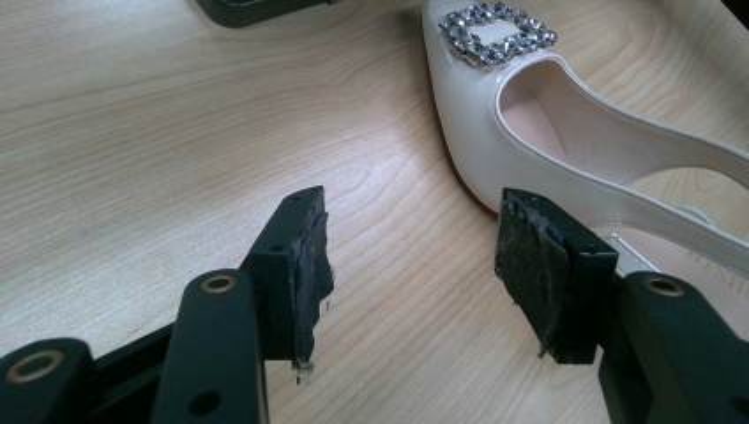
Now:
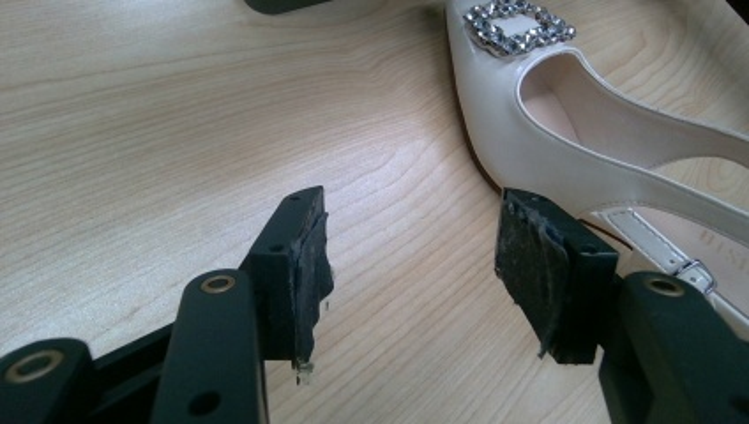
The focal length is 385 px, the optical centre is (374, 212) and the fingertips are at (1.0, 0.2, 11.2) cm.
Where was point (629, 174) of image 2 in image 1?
[613, 193]
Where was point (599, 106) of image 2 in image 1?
[583, 113]
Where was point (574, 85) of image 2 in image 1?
[558, 91]
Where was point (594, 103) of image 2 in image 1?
[578, 109]
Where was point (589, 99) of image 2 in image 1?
[573, 106]
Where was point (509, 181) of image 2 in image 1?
[490, 195]
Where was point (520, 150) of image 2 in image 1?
[501, 165]
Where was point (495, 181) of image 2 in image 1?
[476, 195]
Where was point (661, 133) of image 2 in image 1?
[647, 142]
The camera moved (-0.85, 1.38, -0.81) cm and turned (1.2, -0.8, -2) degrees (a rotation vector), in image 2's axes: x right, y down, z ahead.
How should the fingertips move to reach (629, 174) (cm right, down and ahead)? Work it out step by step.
Match in image 1: (613, 193)
Lens distortion: small
Without the rotation = (613, 193) rotated by (-1.2, 0.8, 2) degrees = (621, 209)
Shift in y = 209 - 174 = 35 px
Pixels from centre = 209 - 212 = -3 px
Depth = (focal length * move down - pixels from centre * move ahead) / shift = (385 * 1.38 - (-3) * (-0.81)) / 35 = (531.3 - 2.43) / 35 = 528.87 / 35 = 15.1 cm
Right of the camera = (x - centre x) * depth / focal length = (629 - 374) * 15.1 / 385 = 10.0 cm
Down from the camera = (y - centre y) * depth / focal length = (174 - 212) * 15.1 / 385 = -1.5 cm
Offset = (right, down, depth) - fingertips = (10.0, -1.5, 15.1) - (1.0, 0.2, 11.2) = (9.0, -1.7, 3.9) cm
Between the fingers? no
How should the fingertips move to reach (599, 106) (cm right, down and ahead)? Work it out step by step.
Match in image 1: (583, 113)
Lens distortion: small
Without the rotation = (583, 113) rotated by (-1.2, 0.8, 2) degrees = (592, 128)
Shift in y = 128 - 106 = 22 px
Pixels from centre = 128 - 212 = -84 px
Depth = (focal length * move down - pixels from centre * move ahead) / shift = (385 * 1.38 - (-84) * (-0.81)) / 22 = (531.3 - 68.04) / 22 = 463.26 / 22 = 21.1 cm
Right of the camera = (x - centre x) * depth / focal length = (599 - 374) * 21.1 / 385 = 12.3 cm
Down from the camera = (y - centre y) * depth / focal length = (106 - 212) * 21.1 / 385 = -5.8 cm
Offset = (right, down, depth) - fingertips = (12.3, -5.8, 21.1) - (1.0, 0.2, 11.2) = (11.3, -6.0, 9.9) cm
Between the fingers? no
